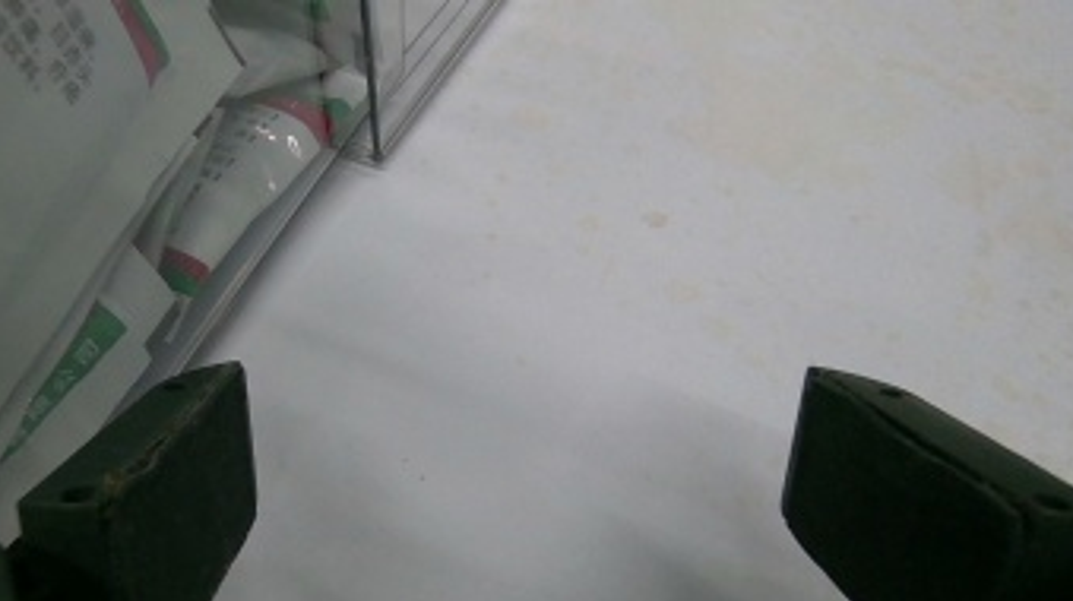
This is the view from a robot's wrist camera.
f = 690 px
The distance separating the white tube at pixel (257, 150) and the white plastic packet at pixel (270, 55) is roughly 0.7 inches.
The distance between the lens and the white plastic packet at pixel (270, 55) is 5.4 inches.
